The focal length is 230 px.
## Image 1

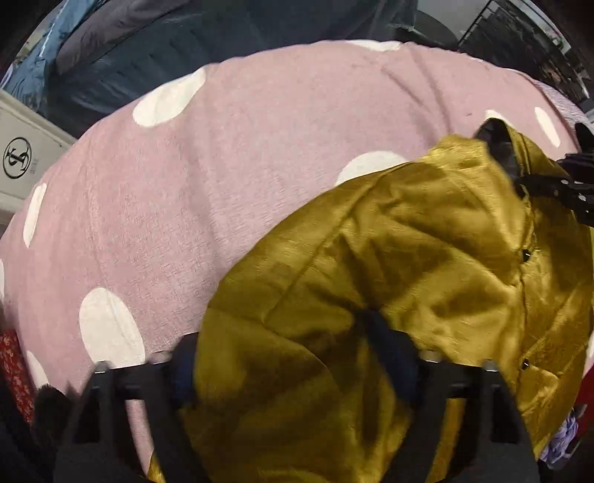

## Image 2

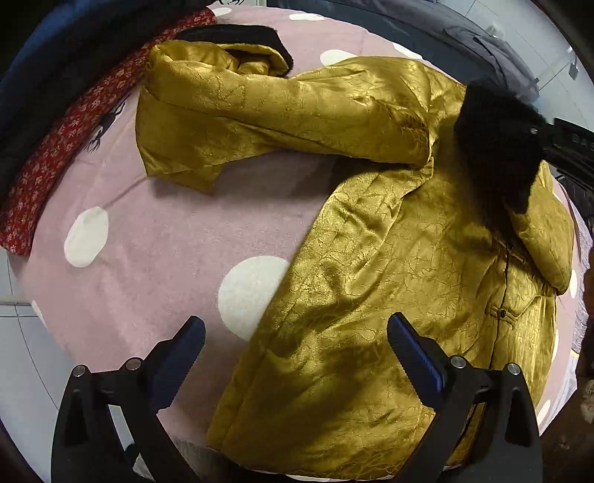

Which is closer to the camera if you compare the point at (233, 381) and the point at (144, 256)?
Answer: The point at (233, 381)
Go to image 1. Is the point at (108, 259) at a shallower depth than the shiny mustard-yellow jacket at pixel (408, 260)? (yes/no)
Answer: No
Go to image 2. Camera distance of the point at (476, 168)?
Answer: ~21.4 centimetres
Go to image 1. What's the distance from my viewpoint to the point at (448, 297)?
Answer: ~10.7 centimetres
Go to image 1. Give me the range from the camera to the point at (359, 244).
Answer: ~11.9 centimetres
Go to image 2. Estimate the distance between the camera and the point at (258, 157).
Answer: ~21.5 centimetres
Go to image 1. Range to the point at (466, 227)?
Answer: ~11.8 centimetres
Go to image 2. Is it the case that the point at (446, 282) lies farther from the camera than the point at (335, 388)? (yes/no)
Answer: Yes
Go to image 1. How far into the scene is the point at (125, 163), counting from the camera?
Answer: ~15.1 centimetres
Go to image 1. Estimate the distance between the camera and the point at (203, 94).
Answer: ~16.1 centimetres
